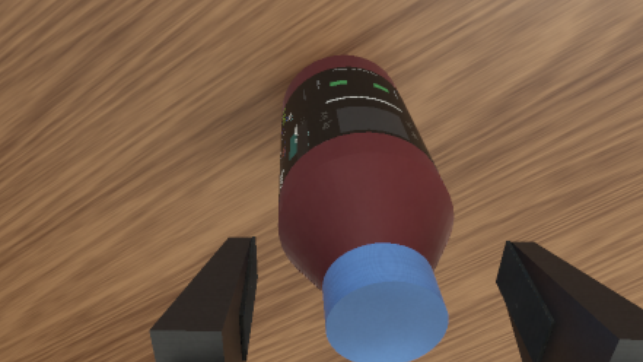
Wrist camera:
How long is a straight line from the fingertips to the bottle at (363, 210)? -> Roughly 0.014 metres.
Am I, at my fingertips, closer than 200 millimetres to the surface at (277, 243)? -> Yes.
